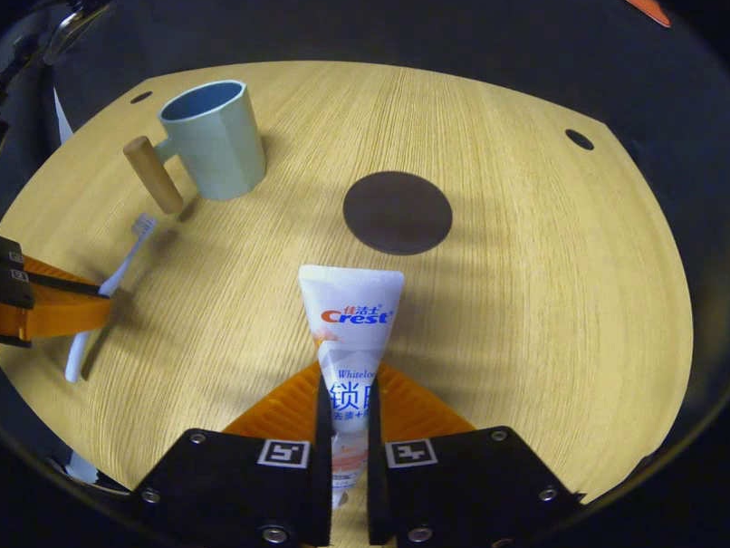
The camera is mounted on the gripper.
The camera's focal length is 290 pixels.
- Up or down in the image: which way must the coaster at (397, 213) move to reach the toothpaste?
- down
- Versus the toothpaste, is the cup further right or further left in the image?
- left
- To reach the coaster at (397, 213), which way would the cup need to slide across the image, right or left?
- right
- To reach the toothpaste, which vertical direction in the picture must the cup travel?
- down
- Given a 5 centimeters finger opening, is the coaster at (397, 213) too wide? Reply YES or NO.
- YES
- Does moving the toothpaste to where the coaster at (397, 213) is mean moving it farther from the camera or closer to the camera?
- farther
